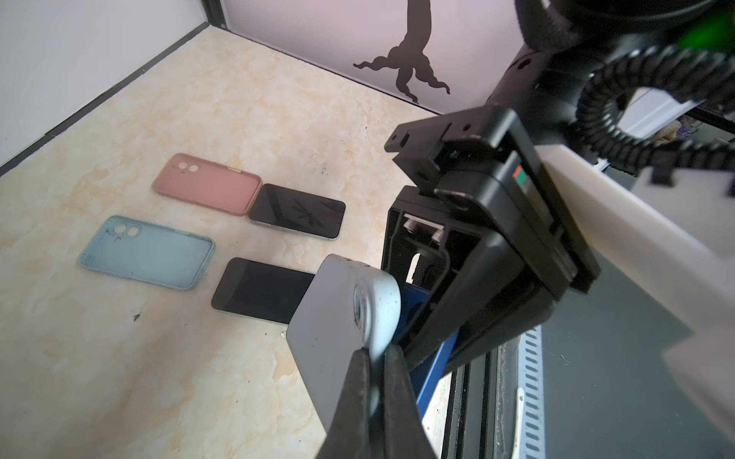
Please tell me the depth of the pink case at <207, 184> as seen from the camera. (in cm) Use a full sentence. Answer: Seen from the camera, the pink case at <207, 184> lies at a depth of 42.1 cm.
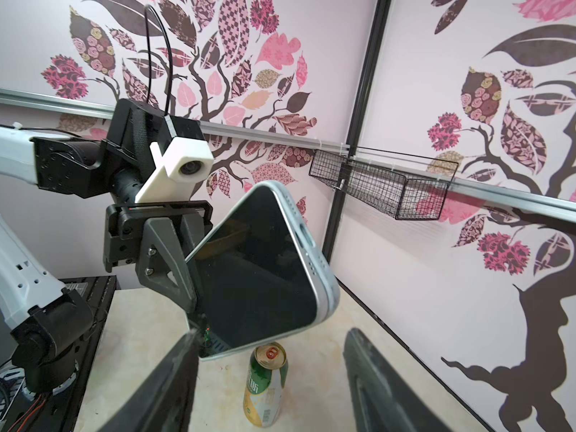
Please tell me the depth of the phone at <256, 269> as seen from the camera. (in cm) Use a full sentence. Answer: Seen from the camera, the phone at <256, 269> lies at a depth of 14.1 cm.
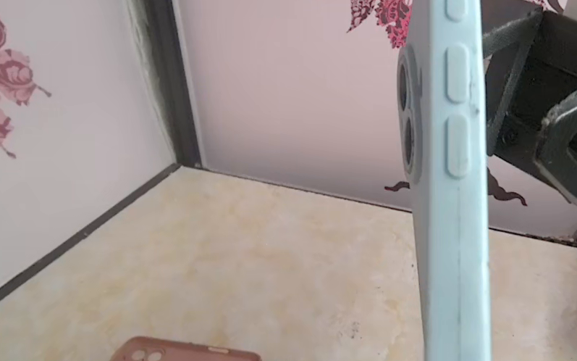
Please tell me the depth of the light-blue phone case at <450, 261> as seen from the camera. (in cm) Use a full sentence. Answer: Seen from the camera, the light-blue phone case at <450, 261> lies at a depth of 6.9 cm.
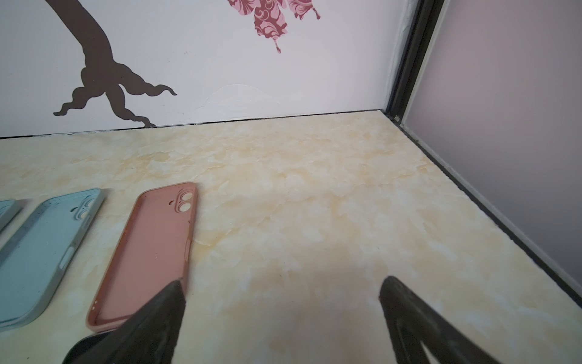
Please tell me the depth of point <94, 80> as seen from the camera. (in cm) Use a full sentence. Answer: Seen from the camera, point <94, 80> lies at a depth of 40.7 cm.
